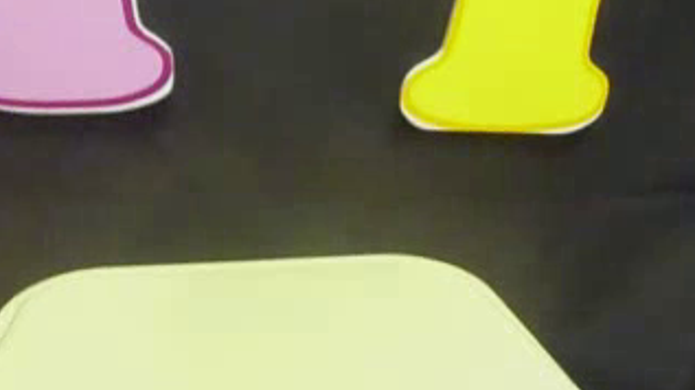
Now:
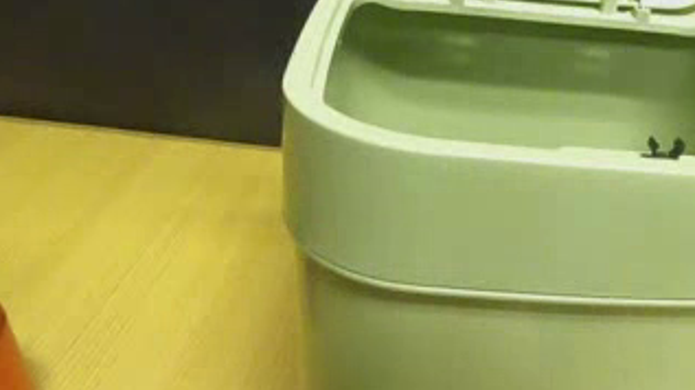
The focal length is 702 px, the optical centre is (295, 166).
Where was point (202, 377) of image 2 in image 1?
out of view
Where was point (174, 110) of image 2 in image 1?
out of view
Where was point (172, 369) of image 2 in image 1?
out of view
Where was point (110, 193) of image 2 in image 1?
out of view
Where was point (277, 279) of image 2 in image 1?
out of view
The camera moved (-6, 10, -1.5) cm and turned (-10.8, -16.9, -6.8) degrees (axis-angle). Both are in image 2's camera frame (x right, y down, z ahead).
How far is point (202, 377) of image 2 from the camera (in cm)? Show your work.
Match in image 1: out of view, so can't triangulate
Depth ≈ 45.5 cm
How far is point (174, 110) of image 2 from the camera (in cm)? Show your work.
Match in image 1: out of view, so can't triangulate
Depth ≈ 69.6 cm
